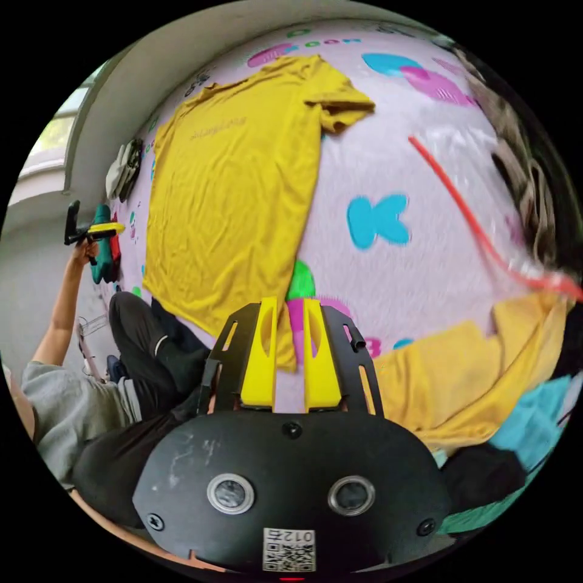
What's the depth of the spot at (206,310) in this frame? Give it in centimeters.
I'd estimate 43.4cm.
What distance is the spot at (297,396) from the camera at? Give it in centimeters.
Close to 38.7cm.
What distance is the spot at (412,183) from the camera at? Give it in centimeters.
The camera is 19.9cm from the spot at (412,183).
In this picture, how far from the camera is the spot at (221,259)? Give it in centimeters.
Estimated at 37.5cm.
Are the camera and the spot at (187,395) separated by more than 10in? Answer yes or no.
Yes
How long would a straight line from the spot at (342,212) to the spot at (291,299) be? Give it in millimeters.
I'd say 182mm.
